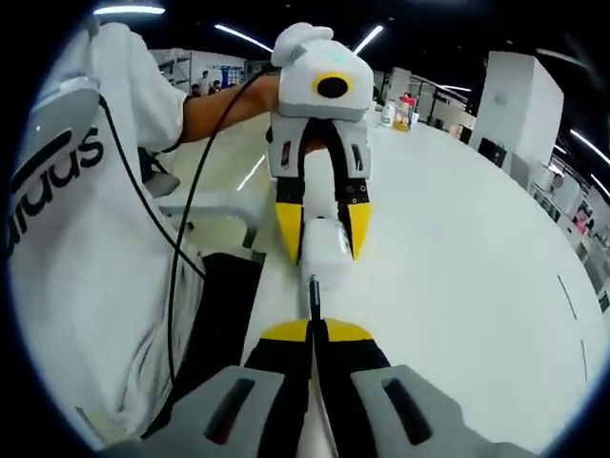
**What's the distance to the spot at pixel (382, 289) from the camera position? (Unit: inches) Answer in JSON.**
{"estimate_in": 6.5}

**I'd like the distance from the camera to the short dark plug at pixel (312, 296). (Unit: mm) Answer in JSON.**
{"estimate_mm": 138}

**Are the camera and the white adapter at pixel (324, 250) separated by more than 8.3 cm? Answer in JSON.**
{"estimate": true}

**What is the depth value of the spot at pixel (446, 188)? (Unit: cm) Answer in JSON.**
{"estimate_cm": 36.1}

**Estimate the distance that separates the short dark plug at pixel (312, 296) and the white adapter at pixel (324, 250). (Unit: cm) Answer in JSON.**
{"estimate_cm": 3.5}

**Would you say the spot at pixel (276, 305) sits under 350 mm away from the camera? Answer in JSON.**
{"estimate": true}

